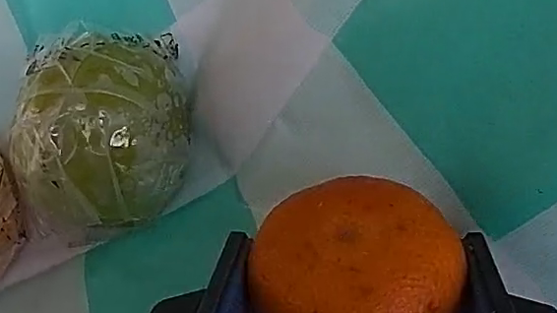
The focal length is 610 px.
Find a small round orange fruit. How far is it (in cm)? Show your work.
Location: (352, 268)
Endpoints: (248, 264), (461, 299)
Apparent span = √((461 - 248)² + (299 - 264)²) = 216 px
Real span ≈ 3.9 cm
Distance = focal length · real span / apparent span = 610 · 3.9 / 216 = 11.0 cm
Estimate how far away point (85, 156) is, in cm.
15.3
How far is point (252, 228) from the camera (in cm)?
16.2
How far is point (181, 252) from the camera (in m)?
0.162
